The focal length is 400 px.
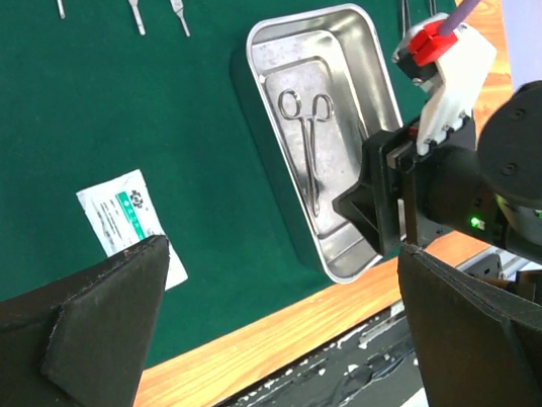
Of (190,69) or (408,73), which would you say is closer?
(408,73)

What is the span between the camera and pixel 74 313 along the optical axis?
0.086 meters

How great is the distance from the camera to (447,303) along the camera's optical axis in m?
0.102

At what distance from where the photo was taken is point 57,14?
0.893 ft

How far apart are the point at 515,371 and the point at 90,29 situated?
0.316 meters

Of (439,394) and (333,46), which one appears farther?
(333,46)

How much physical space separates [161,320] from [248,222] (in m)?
0.108

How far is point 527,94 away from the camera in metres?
0.168

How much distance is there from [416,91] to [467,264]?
0.850 ft

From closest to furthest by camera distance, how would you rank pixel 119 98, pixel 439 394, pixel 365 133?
pixel 439 394
pixel 119 98
pixel 365 133

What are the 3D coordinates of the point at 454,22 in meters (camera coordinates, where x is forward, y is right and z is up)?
(0.205, 0.098, 0.096)

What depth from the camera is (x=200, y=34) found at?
331 millimetres

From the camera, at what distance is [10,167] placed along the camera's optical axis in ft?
0.839

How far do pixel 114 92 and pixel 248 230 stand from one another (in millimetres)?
154

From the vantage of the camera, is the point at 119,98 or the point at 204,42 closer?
the point at 119,98

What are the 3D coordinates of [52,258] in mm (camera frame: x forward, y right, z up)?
(267, -147, -37)

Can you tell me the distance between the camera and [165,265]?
5.81 inches

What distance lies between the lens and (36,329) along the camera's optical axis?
73 millimetres

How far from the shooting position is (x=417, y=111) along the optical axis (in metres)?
0.491

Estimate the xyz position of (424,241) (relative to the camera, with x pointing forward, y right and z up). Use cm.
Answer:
(28.2, 11.1, -2.7)

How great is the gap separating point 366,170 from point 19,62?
0.796 feet

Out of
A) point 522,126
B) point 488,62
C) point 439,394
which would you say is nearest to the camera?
point 439,394

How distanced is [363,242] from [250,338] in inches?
6.14
